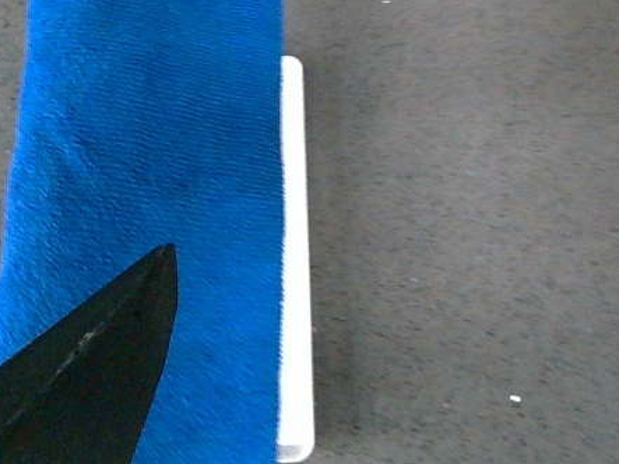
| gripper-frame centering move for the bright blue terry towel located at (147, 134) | left by 8.3 cm, down by 2.9 cm |
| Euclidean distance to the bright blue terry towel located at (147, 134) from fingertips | 13.7 cm |
